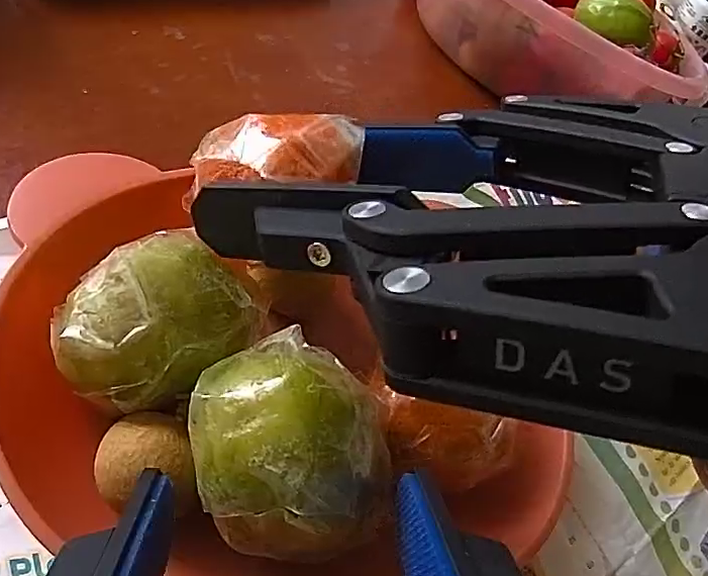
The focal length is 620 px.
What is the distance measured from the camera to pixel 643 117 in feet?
0.49

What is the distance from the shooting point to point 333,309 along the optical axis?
171 mm

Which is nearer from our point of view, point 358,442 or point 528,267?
point 528,267

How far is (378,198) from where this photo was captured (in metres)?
0.12

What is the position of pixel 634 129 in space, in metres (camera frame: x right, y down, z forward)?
(0.074, -0.042, 0.148)

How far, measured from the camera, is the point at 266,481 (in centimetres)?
10.5

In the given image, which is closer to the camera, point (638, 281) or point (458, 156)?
point (638, 281)

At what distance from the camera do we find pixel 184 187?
17.5 centimetres

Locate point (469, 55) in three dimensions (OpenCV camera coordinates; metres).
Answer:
(0.066, -0.131, 0.330)

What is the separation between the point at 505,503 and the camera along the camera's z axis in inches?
6.24

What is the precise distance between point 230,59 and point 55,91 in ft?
0.28

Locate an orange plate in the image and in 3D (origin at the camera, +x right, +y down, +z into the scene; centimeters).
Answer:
(40, 442), at (-6.8, 3.3, 12.0)

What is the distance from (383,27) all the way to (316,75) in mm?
88

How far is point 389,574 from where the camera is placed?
0.464ft

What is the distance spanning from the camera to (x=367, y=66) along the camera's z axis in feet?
1.02

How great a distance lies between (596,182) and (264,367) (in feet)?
0.32

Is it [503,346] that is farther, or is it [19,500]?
[19,500]

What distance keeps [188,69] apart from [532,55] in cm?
17.4

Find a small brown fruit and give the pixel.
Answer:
(136, 462)
